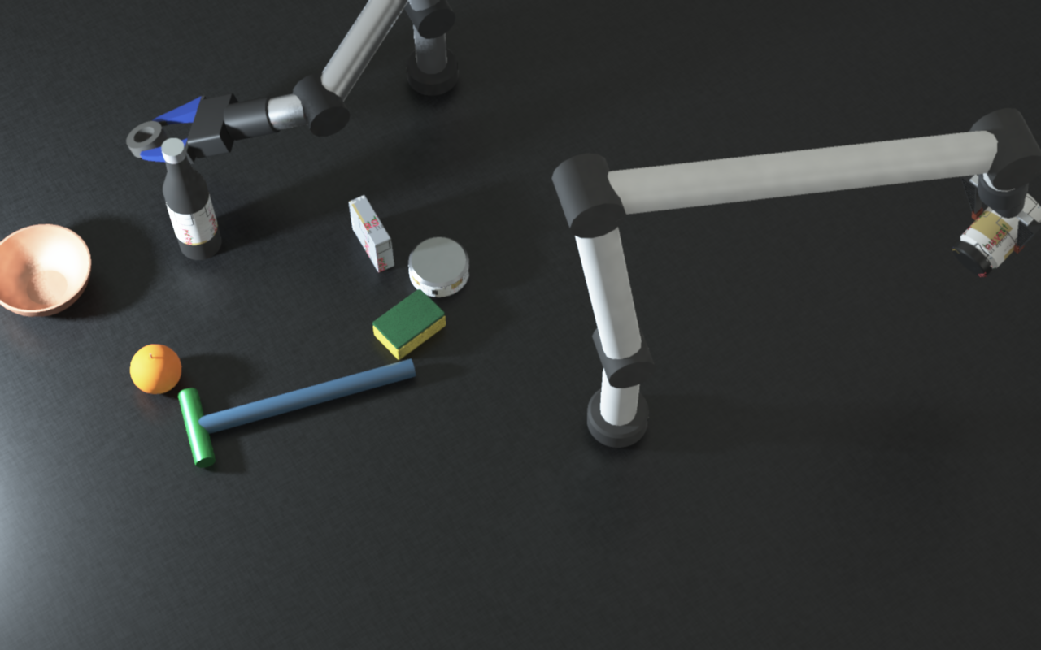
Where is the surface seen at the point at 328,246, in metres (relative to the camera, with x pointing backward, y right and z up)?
(-2.498, -0.277, 0.113)

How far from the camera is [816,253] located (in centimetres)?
248.9

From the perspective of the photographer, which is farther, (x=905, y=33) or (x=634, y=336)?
(x=905, y=33)

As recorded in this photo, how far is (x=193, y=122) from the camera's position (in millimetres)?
2433

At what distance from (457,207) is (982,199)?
80.4 centimetres

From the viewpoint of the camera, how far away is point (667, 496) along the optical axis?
7.527 feet

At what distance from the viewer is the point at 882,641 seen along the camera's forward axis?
2191 mm

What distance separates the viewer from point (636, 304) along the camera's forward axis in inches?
96.32

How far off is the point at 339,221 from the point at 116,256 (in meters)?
0.323

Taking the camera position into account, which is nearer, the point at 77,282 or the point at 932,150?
the point at 932,150

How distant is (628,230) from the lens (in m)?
2.511

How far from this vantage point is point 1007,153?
189.8 centimetres

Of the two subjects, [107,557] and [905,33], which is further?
[905,33]

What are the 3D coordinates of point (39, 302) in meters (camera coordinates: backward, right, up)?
(-2.446, -0.679, 0.032)

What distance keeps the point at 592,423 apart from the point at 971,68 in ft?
2.844

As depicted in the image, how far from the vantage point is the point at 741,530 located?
2269 mm

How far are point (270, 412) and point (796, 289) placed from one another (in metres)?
0.757
